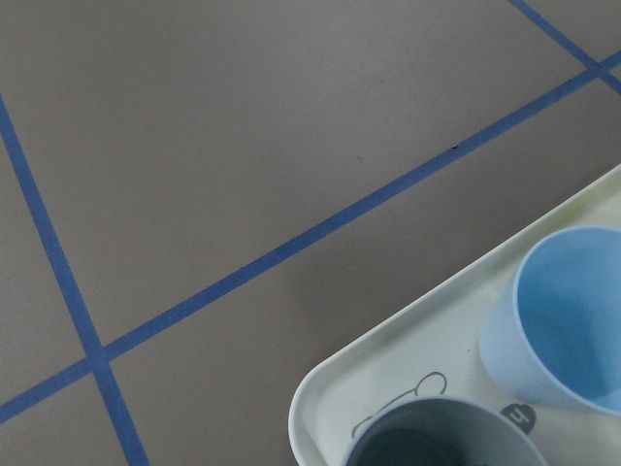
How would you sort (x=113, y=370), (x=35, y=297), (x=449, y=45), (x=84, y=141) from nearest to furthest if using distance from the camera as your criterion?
1. (x=113, y=370)
2. (x=35, y=297)
3. (x=84, y=141)
4. (x=449, y=45)

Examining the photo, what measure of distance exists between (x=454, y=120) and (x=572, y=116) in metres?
0.08

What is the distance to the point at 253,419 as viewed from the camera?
244mm

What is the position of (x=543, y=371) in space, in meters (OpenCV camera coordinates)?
(0.088, 0.051, 0.170)

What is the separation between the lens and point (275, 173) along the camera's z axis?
310 mm

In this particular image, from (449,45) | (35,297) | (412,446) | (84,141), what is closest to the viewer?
(412,446)

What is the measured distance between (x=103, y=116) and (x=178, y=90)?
5.8 cm

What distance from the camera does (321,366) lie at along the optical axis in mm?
247

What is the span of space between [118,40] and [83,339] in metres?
0.24

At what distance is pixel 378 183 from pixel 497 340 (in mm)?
131

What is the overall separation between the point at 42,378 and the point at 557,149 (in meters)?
0.36

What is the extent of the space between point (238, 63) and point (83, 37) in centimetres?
13.5

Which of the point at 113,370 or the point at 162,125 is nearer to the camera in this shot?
the point at 113,370

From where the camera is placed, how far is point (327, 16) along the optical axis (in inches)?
14.60

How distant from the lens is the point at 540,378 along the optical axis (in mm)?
178

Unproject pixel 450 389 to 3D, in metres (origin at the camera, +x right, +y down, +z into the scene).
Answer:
(0.076, 0.084, 0.246)

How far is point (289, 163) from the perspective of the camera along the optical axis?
31.2cm

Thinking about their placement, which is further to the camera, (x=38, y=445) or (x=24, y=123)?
(x=24, y=123)

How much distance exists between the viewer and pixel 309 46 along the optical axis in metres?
0.36

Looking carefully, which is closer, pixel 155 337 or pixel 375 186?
pixel 155 337

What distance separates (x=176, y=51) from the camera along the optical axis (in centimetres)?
36.0

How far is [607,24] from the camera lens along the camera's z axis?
356 millimetres

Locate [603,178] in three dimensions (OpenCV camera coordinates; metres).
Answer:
(0.185, -0.037, 0.286)
